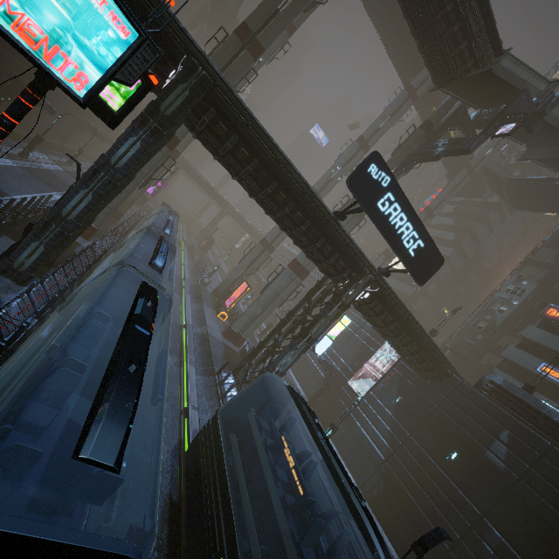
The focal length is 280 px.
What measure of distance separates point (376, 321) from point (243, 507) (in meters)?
14.2

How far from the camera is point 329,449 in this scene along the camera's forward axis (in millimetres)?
8531

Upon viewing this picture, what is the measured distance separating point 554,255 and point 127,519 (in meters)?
47.4

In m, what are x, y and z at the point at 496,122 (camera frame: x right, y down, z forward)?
(16.49, -11.91, 21.23)

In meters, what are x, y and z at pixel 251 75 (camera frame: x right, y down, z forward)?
(-3.02, -21.72, 29.77)

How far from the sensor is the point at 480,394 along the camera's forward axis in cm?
2081

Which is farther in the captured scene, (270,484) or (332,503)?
(332,503)

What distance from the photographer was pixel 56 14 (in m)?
3.69

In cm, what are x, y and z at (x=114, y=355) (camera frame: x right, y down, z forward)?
(-296, 138, 503)

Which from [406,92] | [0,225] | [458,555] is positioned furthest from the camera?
[406,92]

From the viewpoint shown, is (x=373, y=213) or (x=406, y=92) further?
(x=406, y=92)

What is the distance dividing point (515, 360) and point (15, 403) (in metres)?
38.3

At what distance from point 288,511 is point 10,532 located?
6.87 metres

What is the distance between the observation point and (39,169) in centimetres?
2538

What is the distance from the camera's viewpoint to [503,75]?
21031mm

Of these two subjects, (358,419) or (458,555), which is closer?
(458,555)

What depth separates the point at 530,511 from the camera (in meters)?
15.9

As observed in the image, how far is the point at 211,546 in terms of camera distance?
780 centimetres

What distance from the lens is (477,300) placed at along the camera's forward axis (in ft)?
169

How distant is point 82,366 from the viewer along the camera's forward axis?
5.45 metres

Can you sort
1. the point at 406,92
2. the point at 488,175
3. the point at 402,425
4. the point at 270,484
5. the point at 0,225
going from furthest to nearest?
the point at 488,175
the point at 406,92
the point at 402,425
the point at 0,225
the point at 270,484

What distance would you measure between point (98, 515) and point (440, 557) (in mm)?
20151

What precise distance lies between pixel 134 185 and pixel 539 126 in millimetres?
32335
